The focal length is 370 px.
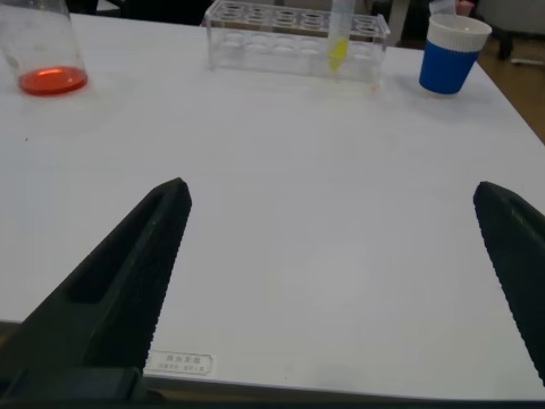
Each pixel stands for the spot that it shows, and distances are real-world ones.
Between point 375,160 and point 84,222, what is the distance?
275 millimetres

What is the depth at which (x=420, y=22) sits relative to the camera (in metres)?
2.827

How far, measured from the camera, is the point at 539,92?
224.6cm

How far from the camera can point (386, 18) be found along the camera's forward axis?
2679mm

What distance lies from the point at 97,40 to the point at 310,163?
419mm

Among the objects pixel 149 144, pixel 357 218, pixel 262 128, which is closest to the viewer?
pixel 357 218

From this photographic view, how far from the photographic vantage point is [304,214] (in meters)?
0.320

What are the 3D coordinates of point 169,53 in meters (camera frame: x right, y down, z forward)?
(-0.149, -0.220, 0.555)

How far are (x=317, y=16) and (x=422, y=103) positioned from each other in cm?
20.4

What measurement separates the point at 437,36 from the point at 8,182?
488 millimetres

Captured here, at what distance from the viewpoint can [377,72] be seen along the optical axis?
50.8cm

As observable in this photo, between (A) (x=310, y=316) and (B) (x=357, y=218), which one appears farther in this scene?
(B) (x=357, y=218)

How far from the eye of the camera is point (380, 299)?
0.850ft

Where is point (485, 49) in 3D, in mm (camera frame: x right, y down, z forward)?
(1697, -1237, 2790)

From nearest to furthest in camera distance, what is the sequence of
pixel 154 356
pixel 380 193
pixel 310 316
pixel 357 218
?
1. pixel 154 356
2. pixel 310 316
3. pixel 357 218
4. pixel 380 193

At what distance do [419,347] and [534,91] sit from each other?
2.720 metres

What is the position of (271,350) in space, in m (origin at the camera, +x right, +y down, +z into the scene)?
(0.000, 0.092, 0.231)

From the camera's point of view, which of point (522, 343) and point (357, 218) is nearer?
point (522, 343)

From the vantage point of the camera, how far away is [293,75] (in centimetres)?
52.1

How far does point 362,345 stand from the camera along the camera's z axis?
23.3 centimetres

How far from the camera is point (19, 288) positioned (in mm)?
261

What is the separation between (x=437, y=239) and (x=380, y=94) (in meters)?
0.262

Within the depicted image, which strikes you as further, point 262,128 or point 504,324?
point 262,128
